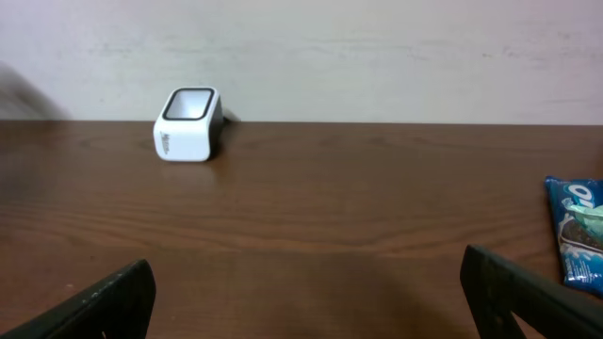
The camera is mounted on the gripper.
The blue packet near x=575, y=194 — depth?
352 millimeters

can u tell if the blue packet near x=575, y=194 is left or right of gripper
right

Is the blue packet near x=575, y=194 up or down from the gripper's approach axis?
down

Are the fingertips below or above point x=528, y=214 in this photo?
below

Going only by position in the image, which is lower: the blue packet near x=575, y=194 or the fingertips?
the fingertips

